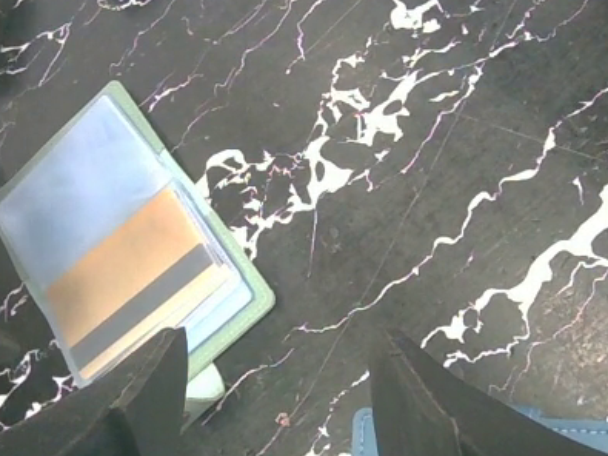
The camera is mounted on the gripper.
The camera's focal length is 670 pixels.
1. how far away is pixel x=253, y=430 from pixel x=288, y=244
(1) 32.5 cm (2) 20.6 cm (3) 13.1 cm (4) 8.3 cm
(4) 8.3 cm
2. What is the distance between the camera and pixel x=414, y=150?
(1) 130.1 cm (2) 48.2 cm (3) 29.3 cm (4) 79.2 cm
(3) 29.3 cm
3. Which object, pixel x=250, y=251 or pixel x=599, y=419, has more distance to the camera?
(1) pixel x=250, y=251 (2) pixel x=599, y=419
(1) pixel x=250, y=251
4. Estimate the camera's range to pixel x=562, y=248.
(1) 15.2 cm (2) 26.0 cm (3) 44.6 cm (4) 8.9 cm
(2) 26.0 cm
